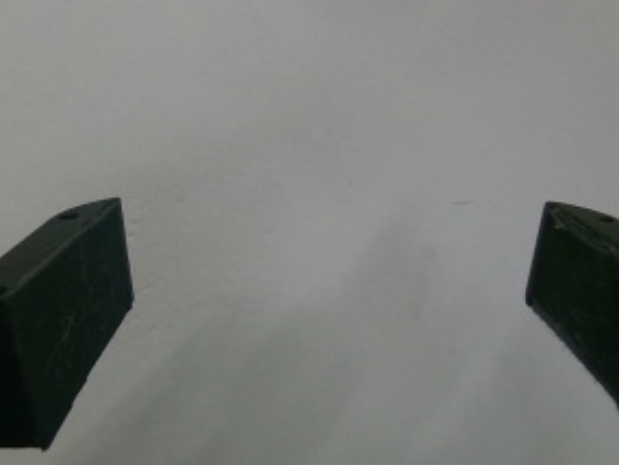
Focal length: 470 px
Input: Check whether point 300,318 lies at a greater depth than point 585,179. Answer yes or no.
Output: No.
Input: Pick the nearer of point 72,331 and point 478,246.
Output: Looks like point 72,331.
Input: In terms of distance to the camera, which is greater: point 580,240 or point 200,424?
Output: It's point 200,424.
